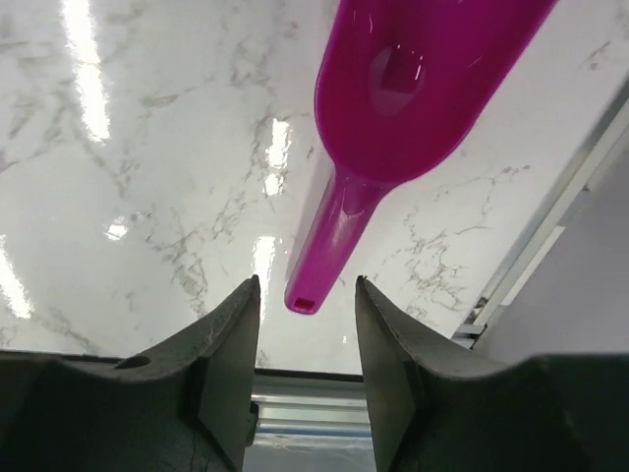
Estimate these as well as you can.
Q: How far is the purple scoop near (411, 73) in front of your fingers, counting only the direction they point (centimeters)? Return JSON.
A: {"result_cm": 4.7}
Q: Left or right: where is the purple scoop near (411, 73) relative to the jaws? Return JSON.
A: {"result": "right"}
